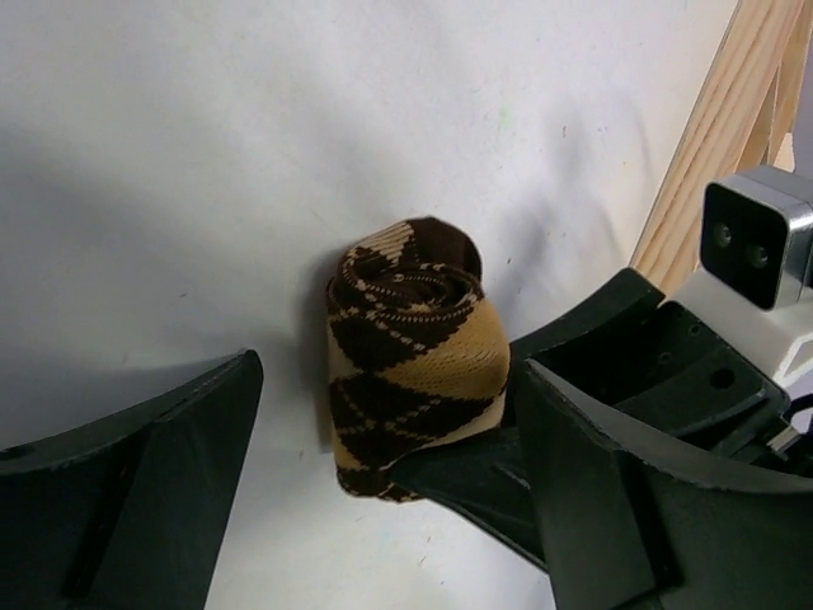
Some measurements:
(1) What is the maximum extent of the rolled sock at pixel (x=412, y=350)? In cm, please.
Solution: 8.2 cm
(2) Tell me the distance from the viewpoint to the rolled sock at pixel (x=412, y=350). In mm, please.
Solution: 141 mm
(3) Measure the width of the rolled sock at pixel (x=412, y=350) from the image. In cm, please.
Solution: 5.7 cm
